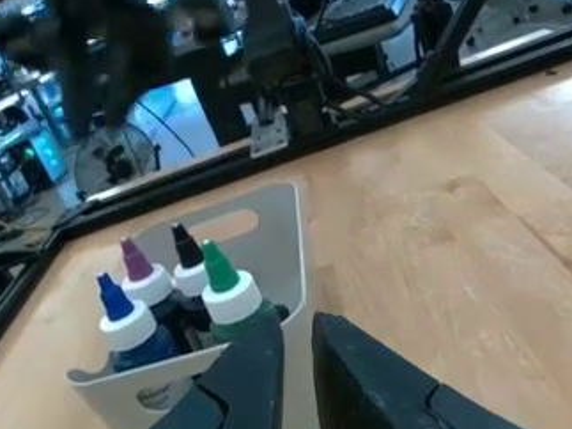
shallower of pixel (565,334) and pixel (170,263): pixel (565,334)
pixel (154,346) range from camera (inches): 11
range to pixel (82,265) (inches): 26
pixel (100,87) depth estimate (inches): 15
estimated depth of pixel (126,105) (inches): 15
